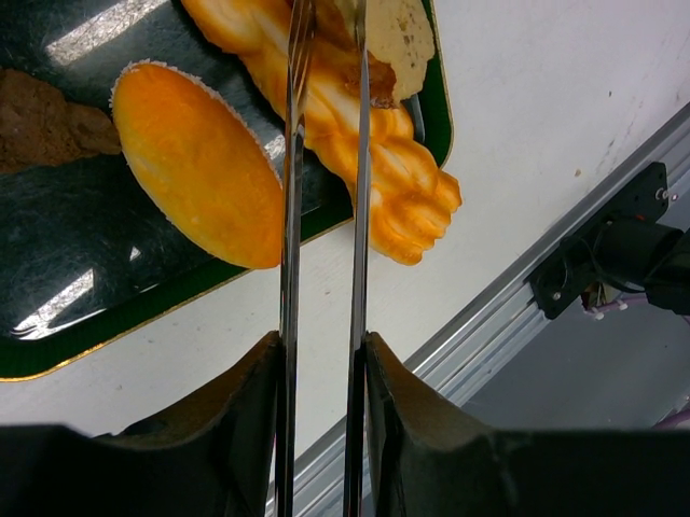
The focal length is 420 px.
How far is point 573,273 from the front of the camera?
1.386ft

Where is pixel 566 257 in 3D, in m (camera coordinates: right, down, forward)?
(0.215, -0.004, 0.418)

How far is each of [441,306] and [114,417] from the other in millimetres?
269

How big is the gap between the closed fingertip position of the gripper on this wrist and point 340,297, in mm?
179

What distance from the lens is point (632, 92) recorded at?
399 mm

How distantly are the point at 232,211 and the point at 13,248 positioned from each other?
119 mm

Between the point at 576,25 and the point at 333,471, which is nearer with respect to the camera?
the point at 576,25

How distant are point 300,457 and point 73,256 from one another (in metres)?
0.247

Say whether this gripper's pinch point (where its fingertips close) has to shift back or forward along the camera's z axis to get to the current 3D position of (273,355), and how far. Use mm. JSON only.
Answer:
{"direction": "back", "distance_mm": 31}

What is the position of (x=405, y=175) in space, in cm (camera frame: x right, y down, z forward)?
(3.3, -5.3, 25.8)

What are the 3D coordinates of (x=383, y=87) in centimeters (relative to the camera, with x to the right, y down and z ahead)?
(1.5, -8.6, 20.6)

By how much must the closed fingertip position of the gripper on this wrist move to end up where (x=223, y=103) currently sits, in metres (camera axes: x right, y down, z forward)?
(-0.053, -0.100, 0.051)

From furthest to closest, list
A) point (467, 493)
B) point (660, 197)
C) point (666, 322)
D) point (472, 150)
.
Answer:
point (666, 322)
point (660, 197)
point (472, 150)
point (467, 493)

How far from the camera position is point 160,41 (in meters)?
0.214

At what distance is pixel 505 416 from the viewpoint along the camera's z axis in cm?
48.9

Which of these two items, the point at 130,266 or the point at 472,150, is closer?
the point at 130,266

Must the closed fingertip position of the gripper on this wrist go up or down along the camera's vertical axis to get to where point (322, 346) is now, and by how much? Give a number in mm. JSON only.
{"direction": "down", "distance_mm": 43}

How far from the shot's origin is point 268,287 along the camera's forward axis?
29.5 centimetres

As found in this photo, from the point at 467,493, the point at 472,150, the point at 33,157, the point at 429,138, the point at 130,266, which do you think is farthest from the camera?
the point at 472,150

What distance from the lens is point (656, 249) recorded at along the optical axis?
0.373 metres

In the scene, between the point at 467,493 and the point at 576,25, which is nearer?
the point at 467,493

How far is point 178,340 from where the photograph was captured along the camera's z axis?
0.913 feet

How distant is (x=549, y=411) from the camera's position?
533mm

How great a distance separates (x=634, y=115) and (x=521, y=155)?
154 mm

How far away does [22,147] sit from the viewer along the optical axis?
161 mm

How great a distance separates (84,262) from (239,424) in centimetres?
20.7

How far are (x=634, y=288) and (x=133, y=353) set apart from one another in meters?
0.426
